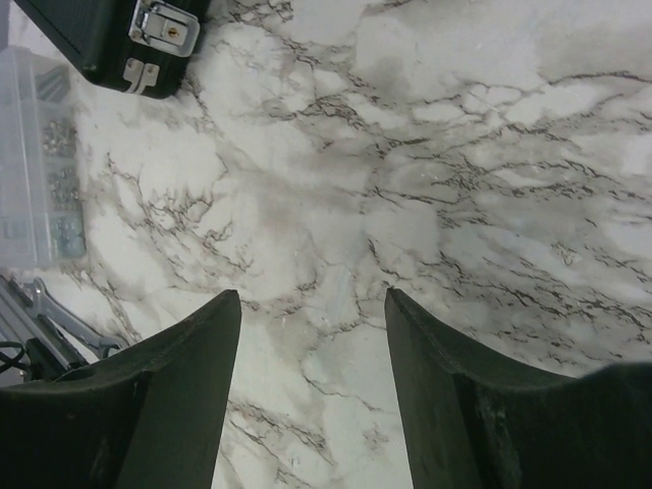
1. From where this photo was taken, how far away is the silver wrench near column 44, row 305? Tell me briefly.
Looks like 17.9 inches.
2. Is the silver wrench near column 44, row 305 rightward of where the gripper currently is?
No
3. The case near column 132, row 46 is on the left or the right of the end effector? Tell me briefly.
Left!
